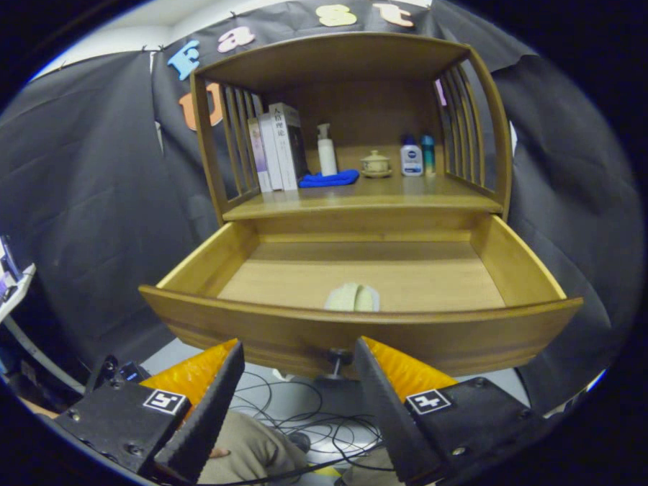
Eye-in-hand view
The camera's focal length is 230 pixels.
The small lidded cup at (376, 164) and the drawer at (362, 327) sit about 547mm from each other.
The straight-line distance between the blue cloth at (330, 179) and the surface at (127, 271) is 1097mm.
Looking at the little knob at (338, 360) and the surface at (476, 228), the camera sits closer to the little knob at (338, 360).
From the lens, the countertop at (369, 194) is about 469mm away.
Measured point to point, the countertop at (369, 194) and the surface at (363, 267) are 173mm apart.
